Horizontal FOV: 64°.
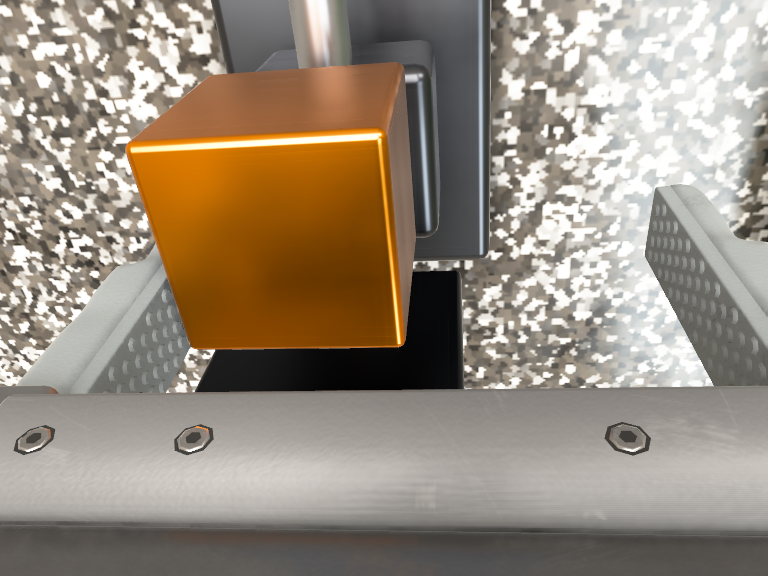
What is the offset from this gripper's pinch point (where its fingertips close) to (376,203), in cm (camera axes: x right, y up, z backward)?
(-1.3, 0.1, 4.6)

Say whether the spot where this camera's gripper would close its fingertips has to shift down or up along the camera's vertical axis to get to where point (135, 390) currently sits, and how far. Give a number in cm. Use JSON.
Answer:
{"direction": "down", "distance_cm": 3.5}

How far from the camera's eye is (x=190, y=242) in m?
0.125

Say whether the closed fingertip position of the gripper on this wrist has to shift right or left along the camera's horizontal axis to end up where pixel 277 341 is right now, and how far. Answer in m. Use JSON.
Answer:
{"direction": "left", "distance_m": 0.035}

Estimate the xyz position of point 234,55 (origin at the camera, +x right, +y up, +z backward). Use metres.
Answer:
(-0.055, 0.086, -0.229)

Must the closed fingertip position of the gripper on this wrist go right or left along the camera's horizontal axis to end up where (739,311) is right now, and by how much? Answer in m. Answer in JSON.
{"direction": "right", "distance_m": 0.050}

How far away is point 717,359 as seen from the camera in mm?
117

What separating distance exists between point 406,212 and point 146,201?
0.057 meters

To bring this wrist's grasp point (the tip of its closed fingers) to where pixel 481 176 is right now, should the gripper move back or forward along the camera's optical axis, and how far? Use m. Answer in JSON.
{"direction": "forward", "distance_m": 0.084}

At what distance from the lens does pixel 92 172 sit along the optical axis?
28.1 cm

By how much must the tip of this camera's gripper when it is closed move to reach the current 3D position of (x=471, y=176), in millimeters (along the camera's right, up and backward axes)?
(23, 29, -84)

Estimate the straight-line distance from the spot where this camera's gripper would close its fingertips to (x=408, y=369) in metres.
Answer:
0.039

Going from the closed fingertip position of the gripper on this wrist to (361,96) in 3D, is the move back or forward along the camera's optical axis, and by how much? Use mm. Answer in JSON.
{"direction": "back", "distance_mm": 36}

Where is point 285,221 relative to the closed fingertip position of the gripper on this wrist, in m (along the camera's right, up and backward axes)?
(-0.031, -0.002, 0.042)

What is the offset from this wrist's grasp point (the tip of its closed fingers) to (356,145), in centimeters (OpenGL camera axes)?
(-1.7, 1.0, 5.2)

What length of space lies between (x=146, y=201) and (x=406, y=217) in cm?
5.7

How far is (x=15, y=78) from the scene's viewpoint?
0.260m

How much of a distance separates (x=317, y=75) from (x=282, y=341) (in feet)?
0.204

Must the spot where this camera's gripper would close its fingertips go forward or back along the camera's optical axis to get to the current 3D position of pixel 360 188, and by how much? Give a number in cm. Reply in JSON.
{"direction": "back", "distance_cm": 4.8}

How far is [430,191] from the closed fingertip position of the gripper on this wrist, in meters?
0.048
